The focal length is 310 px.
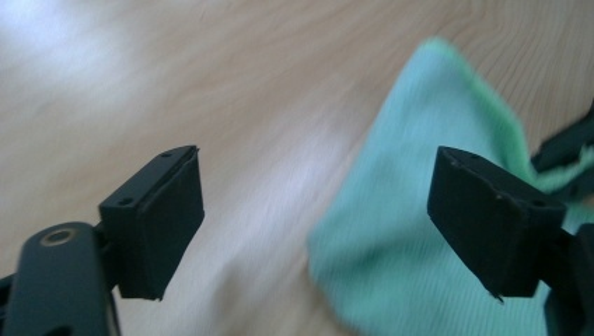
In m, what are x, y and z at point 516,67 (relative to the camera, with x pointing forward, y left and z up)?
(0.236, -0.171, 0.079)

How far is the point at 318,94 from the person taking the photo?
7.98 inches

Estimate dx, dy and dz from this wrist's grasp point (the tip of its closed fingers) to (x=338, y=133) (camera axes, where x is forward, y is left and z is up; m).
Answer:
(0.079, -0.020, 0.017)

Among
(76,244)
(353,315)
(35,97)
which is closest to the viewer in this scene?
(76,244)

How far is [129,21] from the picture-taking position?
0.226m

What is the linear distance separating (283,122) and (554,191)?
14.5 cm

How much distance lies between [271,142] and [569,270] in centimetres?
14.2

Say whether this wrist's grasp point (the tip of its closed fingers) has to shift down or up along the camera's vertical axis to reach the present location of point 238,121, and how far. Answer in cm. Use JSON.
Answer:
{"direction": "up", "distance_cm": 2.4}

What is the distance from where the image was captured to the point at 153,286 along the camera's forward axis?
73 mm

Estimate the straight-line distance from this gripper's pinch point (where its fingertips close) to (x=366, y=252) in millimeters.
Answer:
59

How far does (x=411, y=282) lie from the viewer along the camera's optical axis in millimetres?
135

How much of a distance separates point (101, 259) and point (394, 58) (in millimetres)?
226

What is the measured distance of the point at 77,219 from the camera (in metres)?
0.147

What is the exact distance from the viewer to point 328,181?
0.169 metres

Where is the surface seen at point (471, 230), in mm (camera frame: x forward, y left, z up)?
(84, -48, -17)

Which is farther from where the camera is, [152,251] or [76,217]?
[76,217]

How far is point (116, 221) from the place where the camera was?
2.68 inches

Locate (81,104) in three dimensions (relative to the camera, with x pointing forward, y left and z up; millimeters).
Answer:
(183, 131, 39)

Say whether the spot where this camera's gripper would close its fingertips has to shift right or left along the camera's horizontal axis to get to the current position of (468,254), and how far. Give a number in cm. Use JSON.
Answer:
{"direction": "right", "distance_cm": 4.3}

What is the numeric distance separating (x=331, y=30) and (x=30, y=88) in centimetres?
20.8

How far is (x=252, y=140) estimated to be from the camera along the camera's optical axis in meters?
0.179

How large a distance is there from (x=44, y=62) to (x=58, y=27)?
37mm

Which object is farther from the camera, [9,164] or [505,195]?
[9,164]

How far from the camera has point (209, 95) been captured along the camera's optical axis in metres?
0.194

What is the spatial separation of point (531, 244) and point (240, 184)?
0.418ft

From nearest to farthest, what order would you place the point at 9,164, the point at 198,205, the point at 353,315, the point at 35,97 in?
the point at 198,205 < the point at 353,315 < the point at 9,164 < the point at 35,97

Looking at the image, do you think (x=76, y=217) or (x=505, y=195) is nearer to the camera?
(x=505, y=195)
